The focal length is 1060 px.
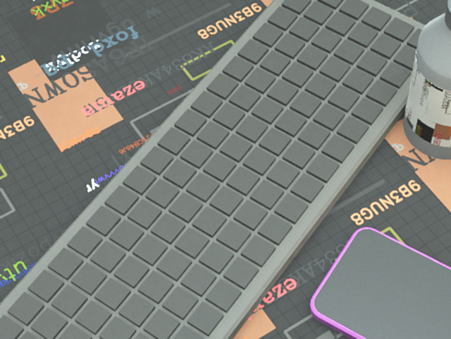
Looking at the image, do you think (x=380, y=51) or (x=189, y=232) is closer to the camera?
(x=189, y=232)

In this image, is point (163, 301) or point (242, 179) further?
point (242, 179)

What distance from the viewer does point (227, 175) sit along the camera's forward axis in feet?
2.310

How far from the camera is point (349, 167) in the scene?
2.320ft

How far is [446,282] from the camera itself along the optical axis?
0.664 m

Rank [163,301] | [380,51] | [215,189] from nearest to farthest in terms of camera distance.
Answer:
[163,301], [215,189], [380,51]

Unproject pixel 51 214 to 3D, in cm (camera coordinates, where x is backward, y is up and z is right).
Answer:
(-71.0, -3.0, -11.6)

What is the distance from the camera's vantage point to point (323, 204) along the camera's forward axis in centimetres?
69.2

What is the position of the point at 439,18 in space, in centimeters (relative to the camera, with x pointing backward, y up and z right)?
(-66.4, 9.4, 13.3)

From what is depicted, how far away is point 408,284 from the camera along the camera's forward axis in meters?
0.664

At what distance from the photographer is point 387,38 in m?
0.765

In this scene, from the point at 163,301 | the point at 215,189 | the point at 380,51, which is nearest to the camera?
the point at 163,301

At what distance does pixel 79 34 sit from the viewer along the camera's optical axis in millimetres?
797

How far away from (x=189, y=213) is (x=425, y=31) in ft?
0.622

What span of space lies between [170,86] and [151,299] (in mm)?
179

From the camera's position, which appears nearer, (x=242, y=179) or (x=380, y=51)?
(x=242, y=179)

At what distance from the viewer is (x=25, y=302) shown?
0.655 m

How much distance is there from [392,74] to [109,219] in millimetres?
224

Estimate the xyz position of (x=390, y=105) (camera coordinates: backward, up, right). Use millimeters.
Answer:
(-735, 44, 114)

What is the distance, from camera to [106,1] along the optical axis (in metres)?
0.816

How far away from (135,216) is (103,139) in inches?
3.16

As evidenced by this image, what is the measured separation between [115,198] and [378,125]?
185 millimetres

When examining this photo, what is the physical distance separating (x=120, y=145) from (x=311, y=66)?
0.479 feet
